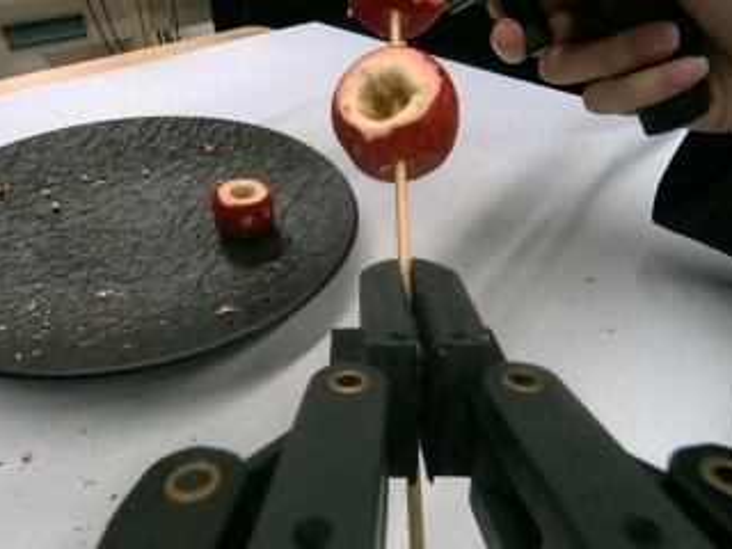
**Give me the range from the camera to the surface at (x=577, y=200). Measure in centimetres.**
31.9

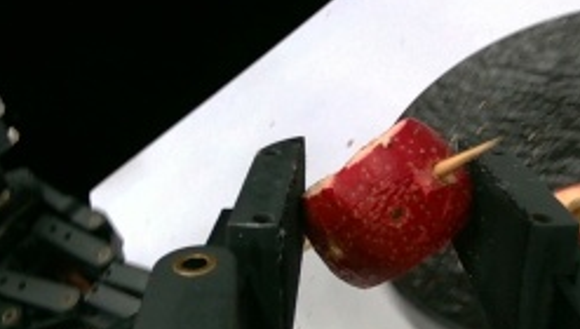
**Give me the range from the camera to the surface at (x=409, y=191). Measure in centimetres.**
8.2

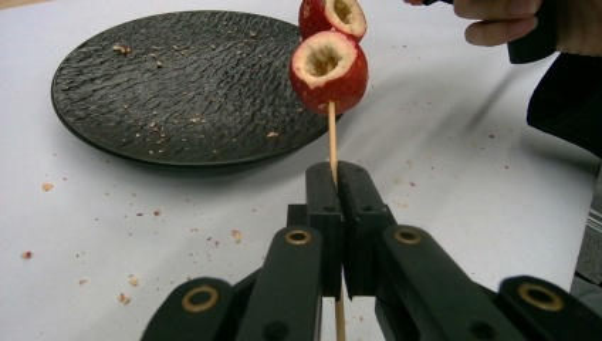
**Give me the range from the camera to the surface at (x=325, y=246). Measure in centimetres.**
7.8

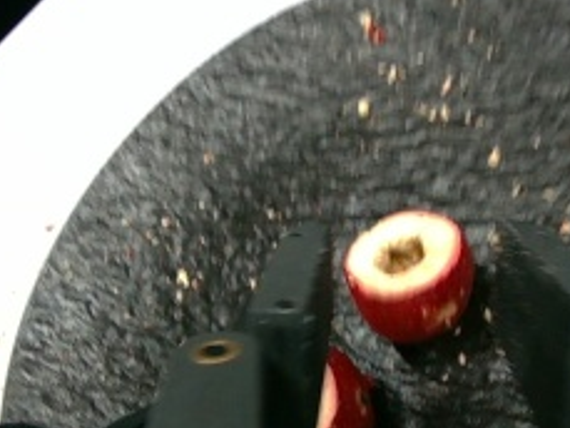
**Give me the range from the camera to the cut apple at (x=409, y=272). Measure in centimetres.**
11.4

